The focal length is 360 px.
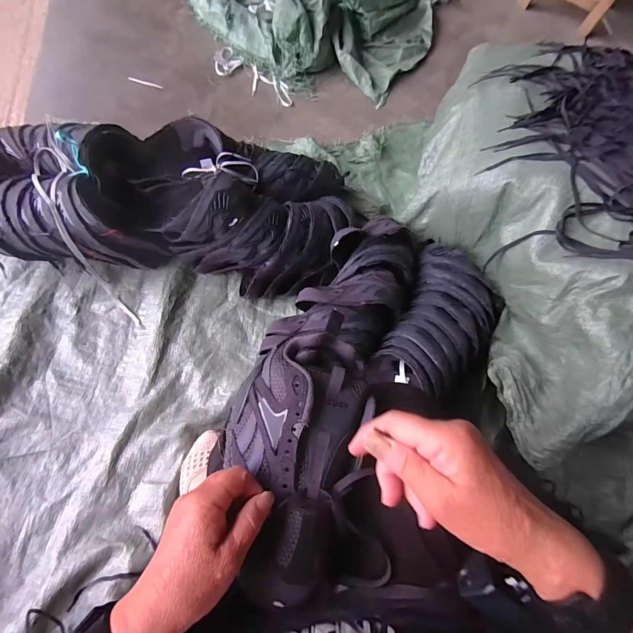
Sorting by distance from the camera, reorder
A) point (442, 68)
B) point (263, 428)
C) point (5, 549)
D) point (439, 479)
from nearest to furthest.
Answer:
1. point (439, 479)
2. point (263, 428)
3. point (5, 549)
4. point (442, 68)

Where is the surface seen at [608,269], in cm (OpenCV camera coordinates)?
(46.2, -7.4, 62.3)

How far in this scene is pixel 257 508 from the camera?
0.289 meters

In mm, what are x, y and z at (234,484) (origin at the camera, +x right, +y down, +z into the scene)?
(-68, 138, 289)

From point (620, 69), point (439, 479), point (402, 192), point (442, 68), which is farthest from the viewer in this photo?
point (442, 68)

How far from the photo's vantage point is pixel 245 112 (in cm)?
106.4

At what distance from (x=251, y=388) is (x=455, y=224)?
654 mm

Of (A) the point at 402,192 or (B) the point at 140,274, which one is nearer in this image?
(B) the point at 140,274

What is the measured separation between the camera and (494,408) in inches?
30.27

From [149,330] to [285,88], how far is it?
0.858m

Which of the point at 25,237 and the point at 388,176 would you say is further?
the point at 388,176

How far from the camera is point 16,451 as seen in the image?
640 mm

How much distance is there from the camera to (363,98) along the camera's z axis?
1.149 metres

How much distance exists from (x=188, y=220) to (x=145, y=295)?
24.5 cm

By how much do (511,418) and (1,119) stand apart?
4.794ft

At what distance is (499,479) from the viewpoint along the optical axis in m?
0.229

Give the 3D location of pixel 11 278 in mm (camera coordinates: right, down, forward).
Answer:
(-692, -86, 763)

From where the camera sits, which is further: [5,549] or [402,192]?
[402,192]

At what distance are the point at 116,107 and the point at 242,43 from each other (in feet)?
1.479

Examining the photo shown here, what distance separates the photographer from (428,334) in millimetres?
689

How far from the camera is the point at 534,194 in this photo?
2.277 feet

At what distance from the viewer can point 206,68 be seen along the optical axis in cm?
111.7

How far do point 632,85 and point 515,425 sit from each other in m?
0.665
